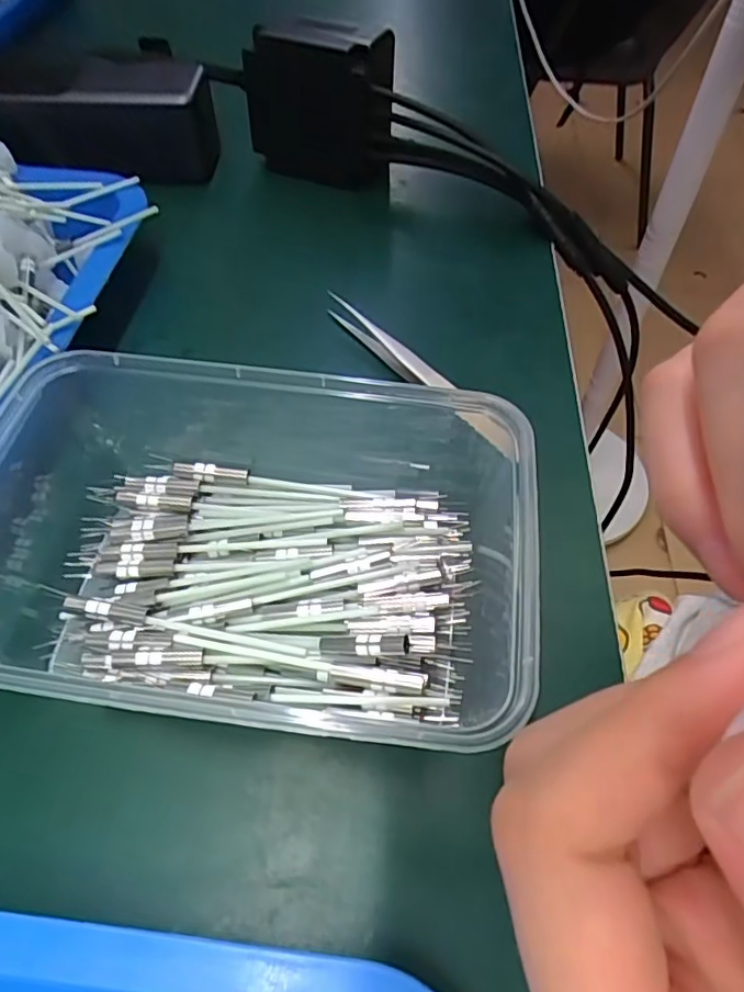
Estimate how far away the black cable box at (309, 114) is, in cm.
37.1
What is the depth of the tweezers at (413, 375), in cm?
29.4
